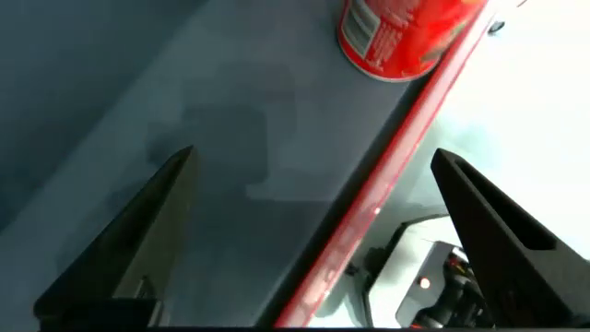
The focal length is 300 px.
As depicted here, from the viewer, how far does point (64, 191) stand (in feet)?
0.55

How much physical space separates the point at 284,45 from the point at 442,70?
0.10 meters

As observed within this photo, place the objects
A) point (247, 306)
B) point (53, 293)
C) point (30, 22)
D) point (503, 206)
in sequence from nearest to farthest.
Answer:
point (53, 293) < point (503, 206) < point (247, 306) < point (30, 22)

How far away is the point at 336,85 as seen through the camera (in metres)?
0.18

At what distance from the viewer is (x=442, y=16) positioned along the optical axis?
0.13 metres

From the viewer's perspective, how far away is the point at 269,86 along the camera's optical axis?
0.594 ft

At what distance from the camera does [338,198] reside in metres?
0.17

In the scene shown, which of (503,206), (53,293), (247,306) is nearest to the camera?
(53,293)

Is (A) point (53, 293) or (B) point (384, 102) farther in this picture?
(B) point (384, 102)

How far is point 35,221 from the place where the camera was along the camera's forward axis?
16.2 centimetres

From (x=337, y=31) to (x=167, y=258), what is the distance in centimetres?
16.1

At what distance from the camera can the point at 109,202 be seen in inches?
6.50

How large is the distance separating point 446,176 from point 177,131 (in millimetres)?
142

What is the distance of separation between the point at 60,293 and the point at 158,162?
113 mm

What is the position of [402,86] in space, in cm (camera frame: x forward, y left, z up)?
(18.4, -6.6, 5.2)

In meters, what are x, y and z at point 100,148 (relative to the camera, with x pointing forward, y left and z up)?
(0.172, 0.112, 0.013)

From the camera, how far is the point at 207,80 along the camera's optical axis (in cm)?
18.1

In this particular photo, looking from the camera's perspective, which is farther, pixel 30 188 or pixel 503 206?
pixel 30 188

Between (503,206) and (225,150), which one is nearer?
(503,206)

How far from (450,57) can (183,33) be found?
172mm

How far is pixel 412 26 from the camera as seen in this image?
143 millimetres

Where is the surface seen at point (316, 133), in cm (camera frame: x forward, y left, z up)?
(17.4, -1.2, 2.2)
